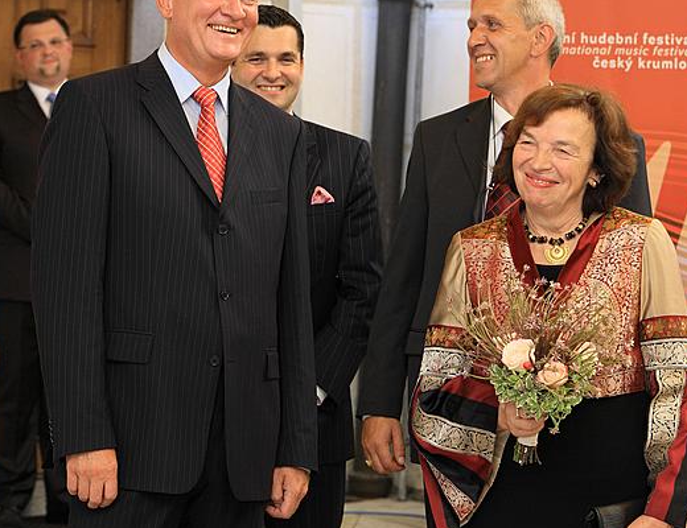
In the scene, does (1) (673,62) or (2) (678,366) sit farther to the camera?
(1) (673,62)

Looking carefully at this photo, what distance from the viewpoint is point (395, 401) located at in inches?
142

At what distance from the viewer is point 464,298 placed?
3167 mm

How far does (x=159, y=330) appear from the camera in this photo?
296 centimetres

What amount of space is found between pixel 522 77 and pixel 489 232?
2.03 feet

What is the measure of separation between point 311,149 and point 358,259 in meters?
0.27

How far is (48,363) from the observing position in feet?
9.57

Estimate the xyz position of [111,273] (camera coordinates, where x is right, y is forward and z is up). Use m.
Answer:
(-0.43, 2.95, -0.02)

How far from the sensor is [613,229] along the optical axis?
3.14 m

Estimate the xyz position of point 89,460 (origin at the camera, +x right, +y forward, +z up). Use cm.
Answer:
(-46, 290, -36)

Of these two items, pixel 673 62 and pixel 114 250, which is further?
pixel 673 62

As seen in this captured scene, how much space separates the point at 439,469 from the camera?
315cm

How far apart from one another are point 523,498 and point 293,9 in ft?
11.5

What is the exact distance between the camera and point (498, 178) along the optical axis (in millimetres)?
3328

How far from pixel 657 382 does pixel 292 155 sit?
860 mm

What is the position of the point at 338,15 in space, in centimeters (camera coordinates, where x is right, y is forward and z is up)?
(-2, 676, 106)

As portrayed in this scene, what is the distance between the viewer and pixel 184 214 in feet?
9.72

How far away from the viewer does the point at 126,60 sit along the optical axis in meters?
6.72

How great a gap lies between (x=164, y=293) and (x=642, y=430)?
970 mm

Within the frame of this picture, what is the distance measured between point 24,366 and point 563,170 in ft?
11.1

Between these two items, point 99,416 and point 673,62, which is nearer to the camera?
point 99,416
